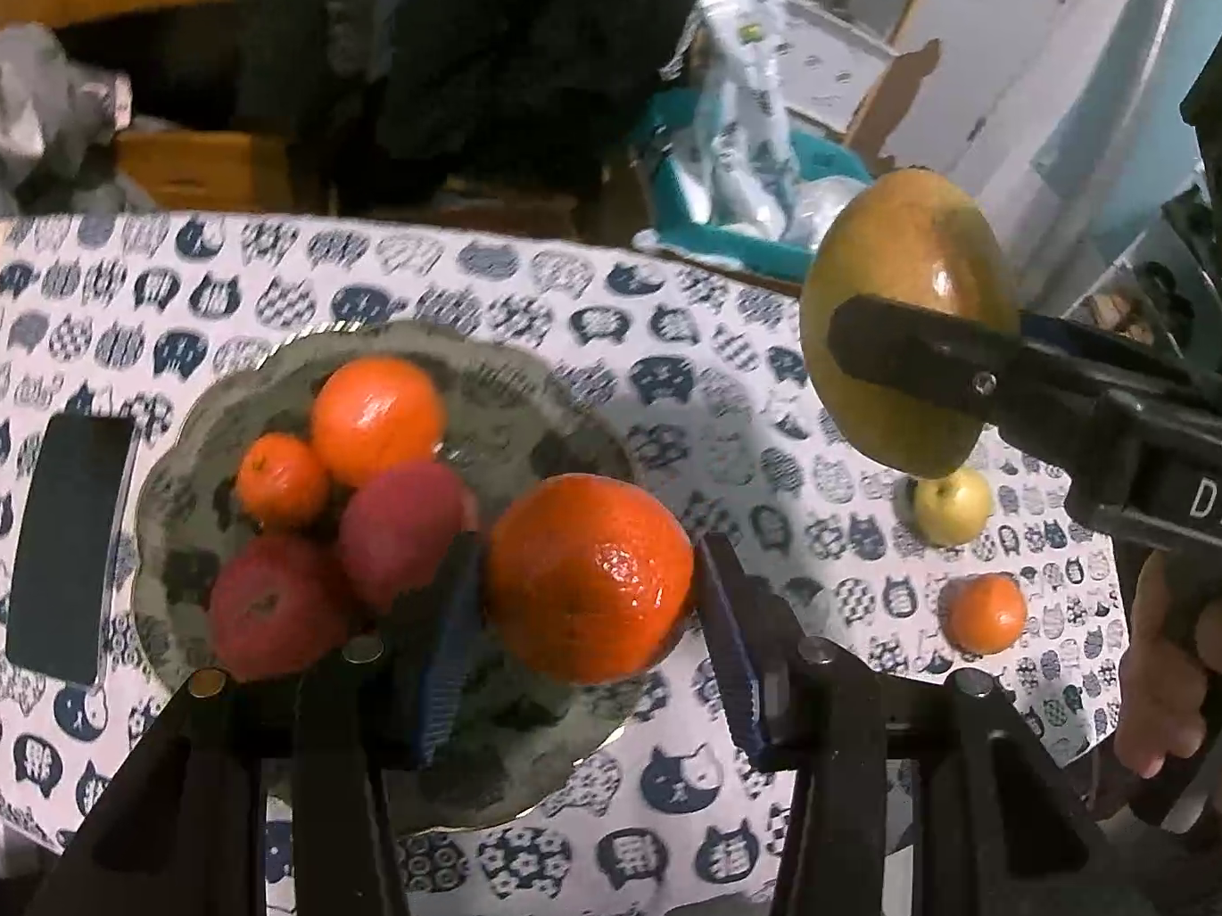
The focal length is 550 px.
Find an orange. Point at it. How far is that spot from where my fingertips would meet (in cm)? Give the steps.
Where the fingertips would meet: pixel (584, 546), depth ≈ 13.1 cm
Orange: pixel (587, 557), depth ≈ 10.3 cm
Forward = object depth - fingertip depth = 10.3 - 13.1 = -2.8 cm
Right of the fingertips ≈ 0.1 cm
Down from the fingertips ≈ -0.5 cm
Straight-line distance = sqrt(forward^2 + right^2 + down^2) = sqrt((-2.8)^2 + 0.1^2 + (-0.5)^2) = 2.8 cm
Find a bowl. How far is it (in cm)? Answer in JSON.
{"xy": [517, 427], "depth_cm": 31.2}
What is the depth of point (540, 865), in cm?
17.8
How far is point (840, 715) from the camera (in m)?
0.061
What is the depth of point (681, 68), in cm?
47.3
